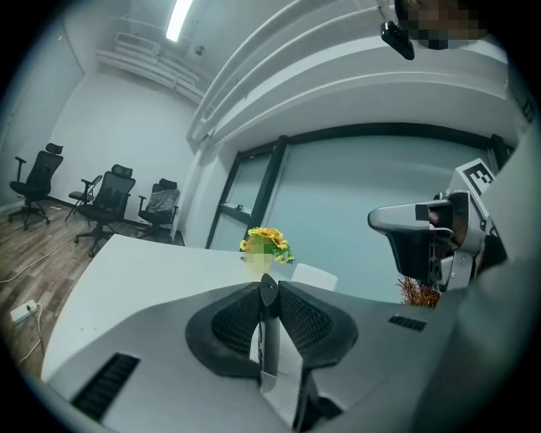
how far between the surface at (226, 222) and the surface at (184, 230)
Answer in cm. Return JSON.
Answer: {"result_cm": 108}
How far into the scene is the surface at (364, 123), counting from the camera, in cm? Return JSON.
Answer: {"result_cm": 63}
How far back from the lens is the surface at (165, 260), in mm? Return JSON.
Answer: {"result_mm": 298}
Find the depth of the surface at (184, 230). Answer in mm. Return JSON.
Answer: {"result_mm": 2143}
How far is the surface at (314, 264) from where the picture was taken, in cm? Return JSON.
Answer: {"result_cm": 80}
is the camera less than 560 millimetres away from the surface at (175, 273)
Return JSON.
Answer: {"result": true}
